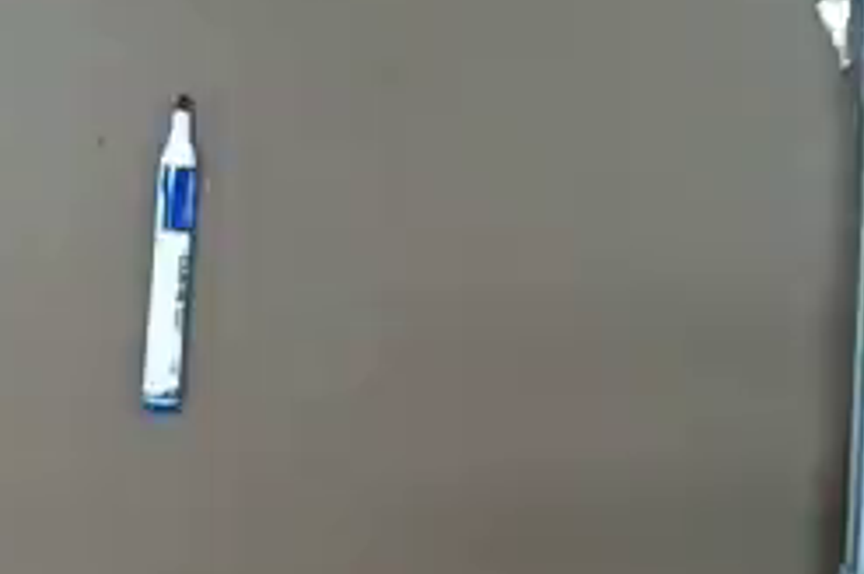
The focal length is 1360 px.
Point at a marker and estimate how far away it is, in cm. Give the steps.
Position in the image: (180, 159)
Edge pixels: (160, 411), (183, 101)
Apparent size = √((183 - 160)² + (411 - 101)²) = 311 px
Physical size ≈ 13.5 cm
Distance = focal length × physical size / apparent size = 1360 × 13.5 / 311 = 59.0 cm
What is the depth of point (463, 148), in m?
0.585
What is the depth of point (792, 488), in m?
0.603
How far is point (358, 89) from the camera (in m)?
0.582
